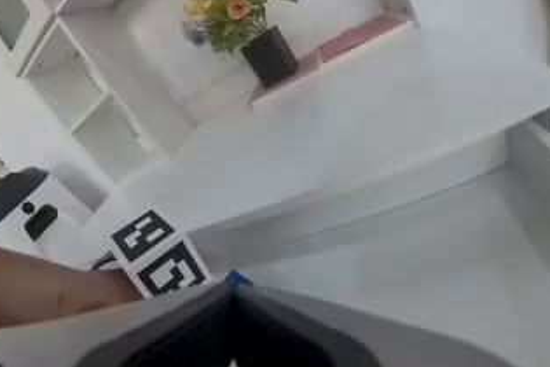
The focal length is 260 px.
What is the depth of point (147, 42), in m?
0.81
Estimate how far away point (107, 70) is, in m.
0.66
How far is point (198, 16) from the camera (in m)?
0.50
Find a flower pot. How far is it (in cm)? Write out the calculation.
Location: (271, 56)
Endpoints: (251, 69), (289, 46)
Apparent size = √((289 − 251)² + (69 − 46)²) = 44 px
Actual size ≈ 10.3 cm
Distance from the camera = focal length × actual size / apparent size = 260 × 10.3 / 44 = 60.9 cm
